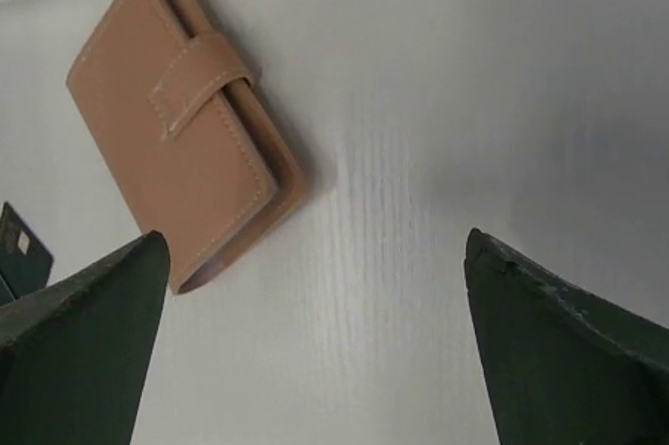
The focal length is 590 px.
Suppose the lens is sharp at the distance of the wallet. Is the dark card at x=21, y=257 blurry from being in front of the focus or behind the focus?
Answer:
Behind the focus.
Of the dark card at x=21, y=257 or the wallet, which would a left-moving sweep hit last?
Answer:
The dark card.
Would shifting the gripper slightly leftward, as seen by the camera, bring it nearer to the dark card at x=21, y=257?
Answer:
Yes.
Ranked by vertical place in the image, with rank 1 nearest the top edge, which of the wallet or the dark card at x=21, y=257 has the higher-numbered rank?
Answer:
The dark card.
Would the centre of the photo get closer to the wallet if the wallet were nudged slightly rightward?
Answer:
Yes.
